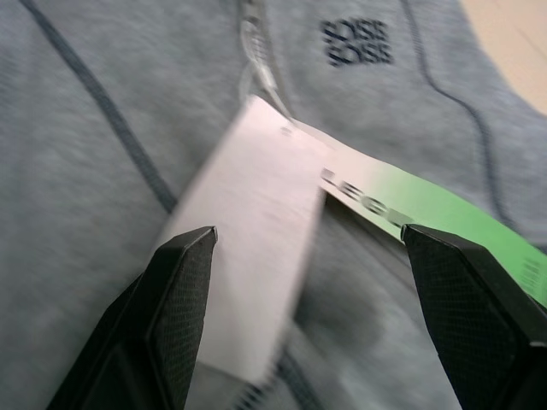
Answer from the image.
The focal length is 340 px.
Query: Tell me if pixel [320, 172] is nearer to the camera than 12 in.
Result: yep
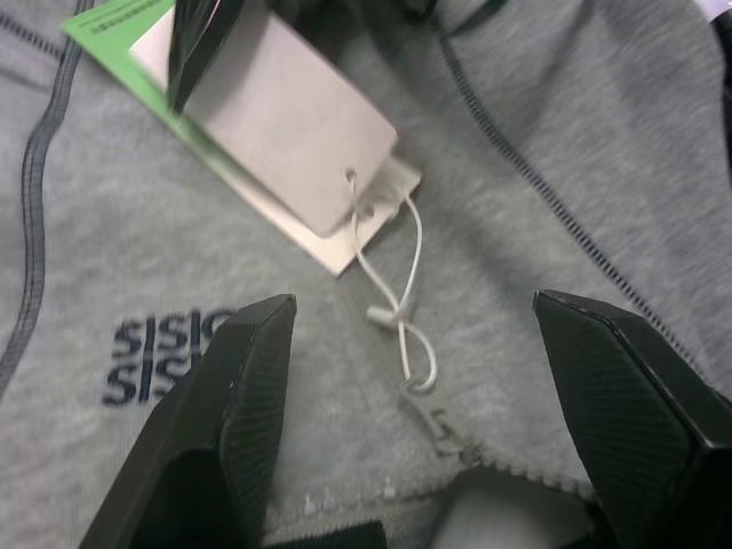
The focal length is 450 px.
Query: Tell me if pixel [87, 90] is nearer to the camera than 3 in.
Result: nope
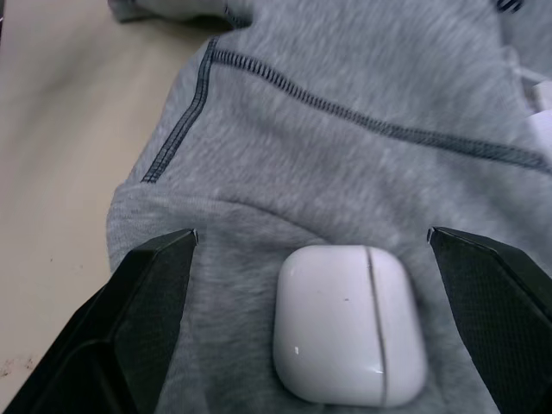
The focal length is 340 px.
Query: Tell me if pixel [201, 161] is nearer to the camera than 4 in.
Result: nope
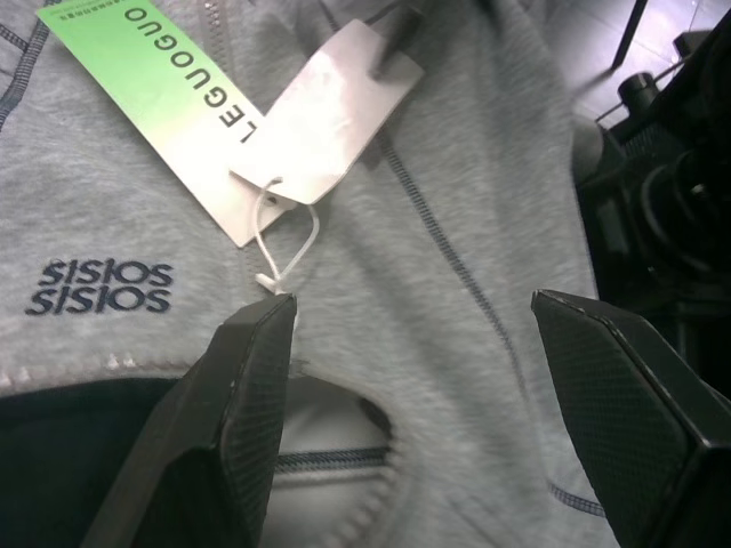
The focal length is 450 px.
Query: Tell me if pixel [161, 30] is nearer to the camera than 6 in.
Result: nope
